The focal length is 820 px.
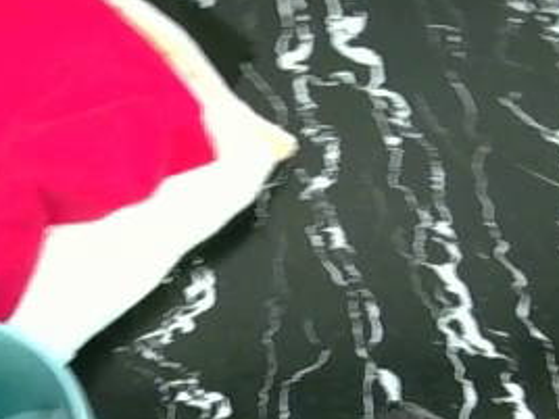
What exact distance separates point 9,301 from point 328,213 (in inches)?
8.15

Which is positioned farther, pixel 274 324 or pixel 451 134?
pixel 451 134

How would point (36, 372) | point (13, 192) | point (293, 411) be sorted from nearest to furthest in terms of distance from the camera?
point (36, 372) → point (13, 192) → point (293, 411)

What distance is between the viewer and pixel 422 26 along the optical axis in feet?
1.97

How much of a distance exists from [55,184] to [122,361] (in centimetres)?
11.4

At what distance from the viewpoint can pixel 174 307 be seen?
19.40 inches

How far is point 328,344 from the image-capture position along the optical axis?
19.15 inches

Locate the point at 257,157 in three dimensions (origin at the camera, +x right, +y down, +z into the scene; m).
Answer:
(-0.015, -0.031, 0.506)

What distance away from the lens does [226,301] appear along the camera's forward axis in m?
0.50

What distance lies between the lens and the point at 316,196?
1.751 ft

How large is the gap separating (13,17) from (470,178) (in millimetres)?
307

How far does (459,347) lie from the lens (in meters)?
0.49

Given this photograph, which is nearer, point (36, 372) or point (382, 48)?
point (36, 372)

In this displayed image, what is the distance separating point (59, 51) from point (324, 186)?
0.19 metres

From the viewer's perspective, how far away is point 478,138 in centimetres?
55.8

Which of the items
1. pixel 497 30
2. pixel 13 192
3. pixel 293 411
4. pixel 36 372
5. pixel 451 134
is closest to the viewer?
pixel 36 372

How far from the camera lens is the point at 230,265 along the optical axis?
0.51m

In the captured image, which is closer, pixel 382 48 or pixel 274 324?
pixel 274 324

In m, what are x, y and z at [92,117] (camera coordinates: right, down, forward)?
(-0.109, -0.053, 0.474)

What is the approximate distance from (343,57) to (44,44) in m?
0.20

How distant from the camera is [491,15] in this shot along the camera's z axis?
60.7 centimetres

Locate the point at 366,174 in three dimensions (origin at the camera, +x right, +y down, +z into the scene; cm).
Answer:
(5.4, -2.1, 54.3)

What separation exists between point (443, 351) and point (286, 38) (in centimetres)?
24.5
